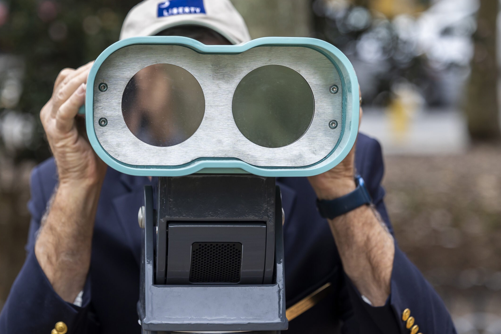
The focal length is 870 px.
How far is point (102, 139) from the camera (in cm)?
98.2
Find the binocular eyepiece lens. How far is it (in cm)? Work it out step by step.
Location: (163, 104)
Edges: (121, 112), (204, 97)
Size in the image = √((204 − 121)² + (112 − 97)²) = 84 px
Actual size ≈ 9.4 cm
Distance = focal length × actual size ÷ size in the image = 870 × 9.4 ÷ 84 = 97.4 cm
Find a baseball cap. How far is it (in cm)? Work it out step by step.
Location: (185, 13)
Edges: (127, 13), (240, 15)
Size in the image = √((240 − 127)² + (15 − 13)²) = 113 px
Actual size ≈ 17.8 cm
Distance = focal length × actual size ÷ size in the image = 870 × 17.8 ÷ 113 = 137.0 cm
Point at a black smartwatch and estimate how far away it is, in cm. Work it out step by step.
Location: (345, 201)
Edges: (319, 214), (367, 190)
Size in the image = √((367 − 319)² + (214 − 190)²) = 54 px
Actual size ≈ 7.1 cm
Distance = focal length × actual size ÷ size in the image = 870 × 7.1 ÷ 54 = 114.4 cm
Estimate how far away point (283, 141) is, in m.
0.997
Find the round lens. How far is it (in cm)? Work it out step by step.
Location: (273, 106)
Edges: (245, 136), (302, 76)
Size in the image = √((302 − 245)² + (136 − 76)²) = 83 px
Actual size ≈ 9.4 cm
Distance = focal length × actual size ÷ size in the image = 870 × 9.4 ÷ 83 = 98.5 cm
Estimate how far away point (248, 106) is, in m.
0.988
